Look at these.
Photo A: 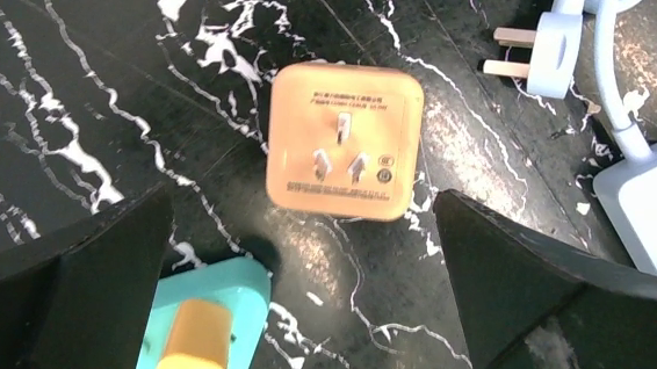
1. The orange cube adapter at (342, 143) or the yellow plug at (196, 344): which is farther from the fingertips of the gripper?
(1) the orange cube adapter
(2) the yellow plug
(2) the yellow plug
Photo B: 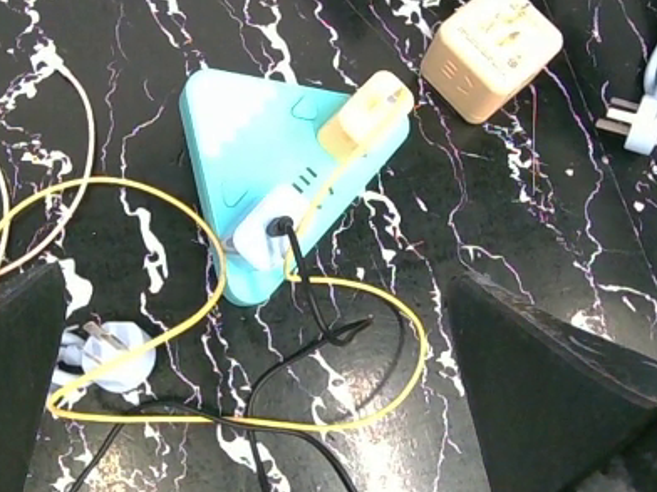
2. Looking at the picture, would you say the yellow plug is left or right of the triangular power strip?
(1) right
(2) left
(1) right
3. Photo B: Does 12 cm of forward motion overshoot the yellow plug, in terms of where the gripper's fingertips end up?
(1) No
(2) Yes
(1) No
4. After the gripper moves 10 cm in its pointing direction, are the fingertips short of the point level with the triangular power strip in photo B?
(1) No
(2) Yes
(2) Yes
